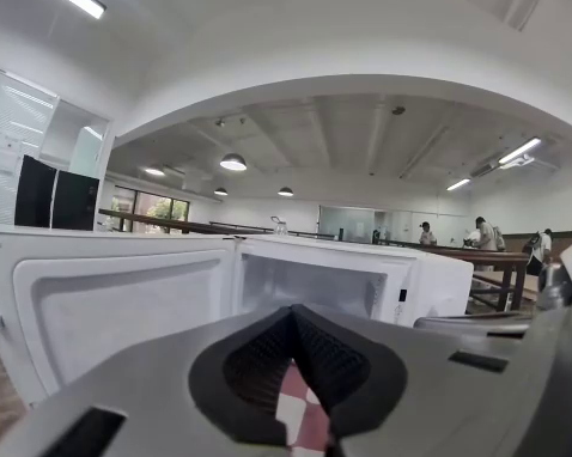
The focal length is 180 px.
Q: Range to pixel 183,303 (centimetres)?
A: 24.5 centimetres.
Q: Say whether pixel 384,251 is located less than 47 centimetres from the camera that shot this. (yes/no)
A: Yes.
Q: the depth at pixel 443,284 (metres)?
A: 0.219 metres.
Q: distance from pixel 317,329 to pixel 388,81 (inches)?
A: 59.1 inches.
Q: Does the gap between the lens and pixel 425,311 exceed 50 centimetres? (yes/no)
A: No.
